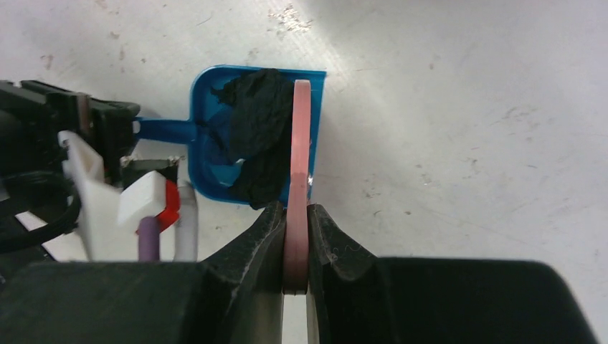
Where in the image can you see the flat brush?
(301,128)

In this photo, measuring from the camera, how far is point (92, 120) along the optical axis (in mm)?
159

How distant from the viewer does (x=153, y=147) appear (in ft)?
0.981

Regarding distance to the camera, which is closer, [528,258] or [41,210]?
[41,210]

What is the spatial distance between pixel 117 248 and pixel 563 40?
344mm

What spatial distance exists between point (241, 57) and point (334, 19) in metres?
0.086

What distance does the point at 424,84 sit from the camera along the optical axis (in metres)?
0.266

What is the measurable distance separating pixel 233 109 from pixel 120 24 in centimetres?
13.4

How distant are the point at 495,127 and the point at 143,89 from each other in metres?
0.318

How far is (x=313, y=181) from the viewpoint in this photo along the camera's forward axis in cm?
29.3

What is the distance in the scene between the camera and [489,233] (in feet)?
0.951

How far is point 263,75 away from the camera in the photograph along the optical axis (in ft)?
0.821

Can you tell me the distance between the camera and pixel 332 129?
28.1cm

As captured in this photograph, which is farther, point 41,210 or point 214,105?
point 214,105

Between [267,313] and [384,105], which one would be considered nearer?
[267,313]

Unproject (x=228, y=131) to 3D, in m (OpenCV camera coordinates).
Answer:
(-0.063, -0.034, 0.268)

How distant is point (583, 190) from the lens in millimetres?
274

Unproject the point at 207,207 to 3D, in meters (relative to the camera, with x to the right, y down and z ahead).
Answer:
(-0.093, 0.036, 0.308)
